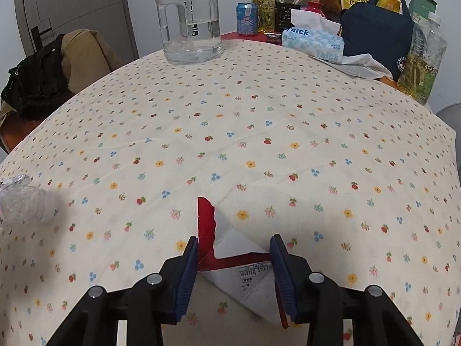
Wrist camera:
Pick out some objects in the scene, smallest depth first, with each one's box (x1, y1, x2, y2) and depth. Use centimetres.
tissue pack: [282, 27, 344, 63]; 32.3 cm
blue soda can: [236, 3, 258, 35]; 43.9 cm

